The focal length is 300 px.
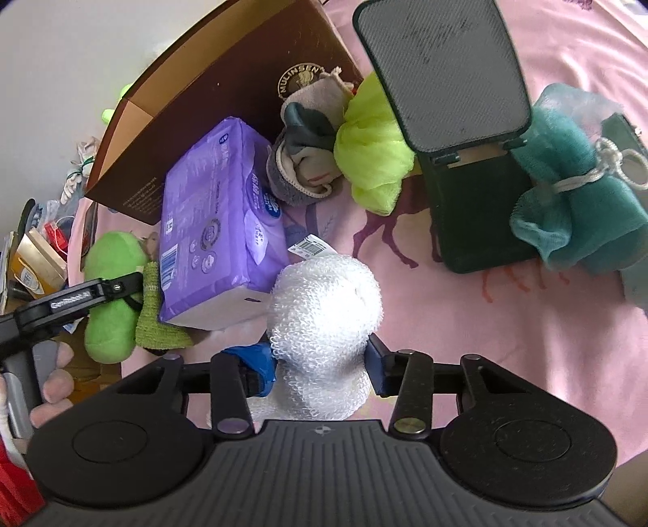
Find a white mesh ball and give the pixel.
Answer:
(324, 296)

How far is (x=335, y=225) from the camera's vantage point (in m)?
0.21

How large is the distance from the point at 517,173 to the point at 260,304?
18.7cm

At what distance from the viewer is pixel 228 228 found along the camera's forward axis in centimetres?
17.7

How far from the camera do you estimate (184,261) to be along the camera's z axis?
19.5cm

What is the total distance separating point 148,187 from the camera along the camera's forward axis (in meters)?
0.27

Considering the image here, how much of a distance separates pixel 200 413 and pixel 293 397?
161 mm

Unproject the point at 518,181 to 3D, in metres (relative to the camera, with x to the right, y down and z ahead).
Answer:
(0.118, -0.051, 0.151)

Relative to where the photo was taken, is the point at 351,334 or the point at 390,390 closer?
the point at 390,390

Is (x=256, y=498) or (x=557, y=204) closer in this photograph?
(x=256, y=498)

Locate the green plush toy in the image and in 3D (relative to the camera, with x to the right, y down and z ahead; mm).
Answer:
[111, 264], at (-190, -1, 223)

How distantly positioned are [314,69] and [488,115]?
0.480 ft

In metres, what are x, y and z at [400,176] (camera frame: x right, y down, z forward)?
(0.044, -0.051, 0.166)

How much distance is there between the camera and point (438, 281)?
0.17 m

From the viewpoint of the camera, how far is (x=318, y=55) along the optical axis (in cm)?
18.9

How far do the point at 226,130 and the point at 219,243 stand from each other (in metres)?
0.11

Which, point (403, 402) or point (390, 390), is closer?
point (403, 402)

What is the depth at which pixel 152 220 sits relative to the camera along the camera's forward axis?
0.34 m

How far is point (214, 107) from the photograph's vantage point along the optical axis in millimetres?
207
